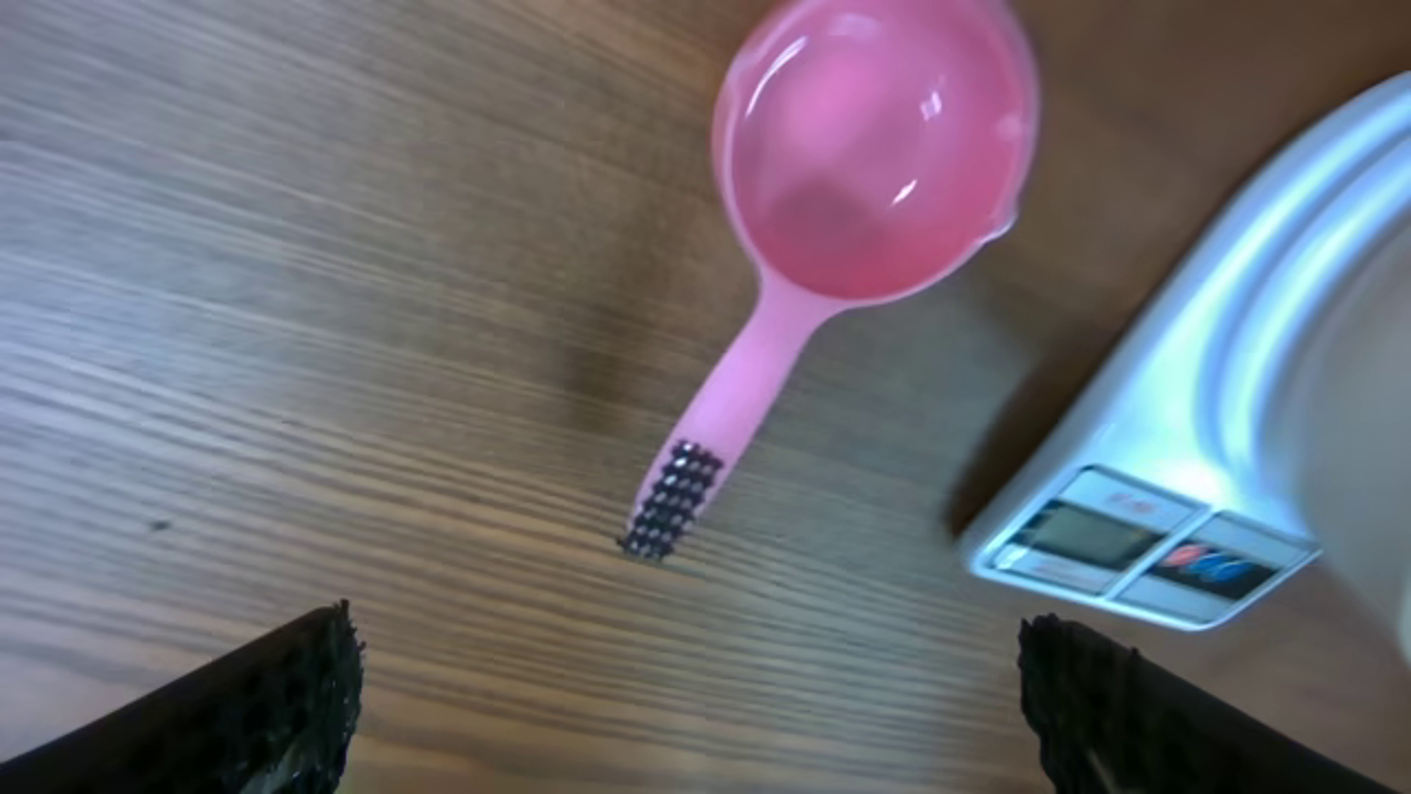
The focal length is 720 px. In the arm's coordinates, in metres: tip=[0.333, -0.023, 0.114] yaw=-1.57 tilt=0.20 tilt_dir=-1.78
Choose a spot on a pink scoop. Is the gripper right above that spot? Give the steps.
Pink scoop: pixel (878, 98)
Spot straight below the gripper: (621, 308)
Gap right in the picture ≈ 0.067 m
Gap up in the picture ≈ 0.056 m
Picture right, in the arm's axes = (cos(yaw), sin(yaw)) = (cos(-1.57), sin(-1.57)) = (0.001, -1.000)
Picture up, in the arm's axes = (-sin(yaw), cos(yaw)) = (1.000, 0.001)
Move = gap right × picture right + gap up × picture up = 0.067 × (0.001, -1.000) + 0.056 × (1.000, 0.001) = (0.056, -0.067) m
New position = tip + move = (0.333, -0.023) + (0.056, -0.067) = (0.389, -0.090) m
Distance to move = √(0.056² + (-0.067)²) = 0.087 m
Lined up (within 0.02 m)? 0.087 ≥ 0.02, so no
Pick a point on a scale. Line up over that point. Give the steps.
Scale: pixel (1143, 521)
Spot straight below the gripper: (621, 308)
Gap right in the picture ≈ 0.187 m
Gap up in the picture ≈ -0.088 m
Picture right, in the arm's axes = (cos(yaw), sin(yaw)) = (cos(-1.57), sin(-1.57)) = (0.001, -1.000)
Picture up, in the arm's axes = (-sin(yaw), cos(yaw)) = (1.000, 0.001)
Move = gap right × picture right + gap up × picture up = 0.187 × (0.001, -1.000) + (-0.088) × (1.000, 0.001) = (-0.088, -0.187) m
New position = tip + move = (0.333, -0.023) + (-0.088, -0.187) = (0.245, -0.210) m
Distance to move = √((-0.088)² + (-0.187)²) = 0.207 m
Lined up before moving (within 0.02 m)? 0.207 ≥ 0.02, so no
